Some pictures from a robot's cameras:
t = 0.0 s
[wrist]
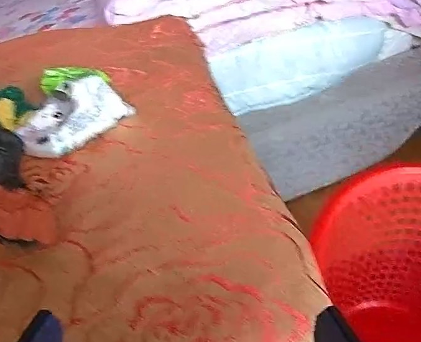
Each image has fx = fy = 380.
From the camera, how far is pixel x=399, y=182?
28.9 cm

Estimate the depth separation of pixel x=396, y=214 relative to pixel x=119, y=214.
9.0 cm

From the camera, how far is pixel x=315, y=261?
18.5 cm

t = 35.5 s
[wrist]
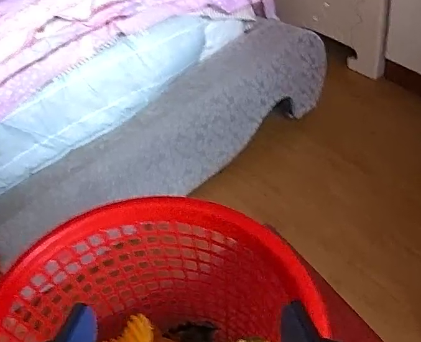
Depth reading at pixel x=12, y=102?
69.0 cm

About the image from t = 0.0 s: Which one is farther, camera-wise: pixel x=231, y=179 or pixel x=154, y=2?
pixel x=154, y=2

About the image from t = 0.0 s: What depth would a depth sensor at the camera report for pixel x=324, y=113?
85.8 cm

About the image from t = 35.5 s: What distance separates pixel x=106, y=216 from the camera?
24.8 cm

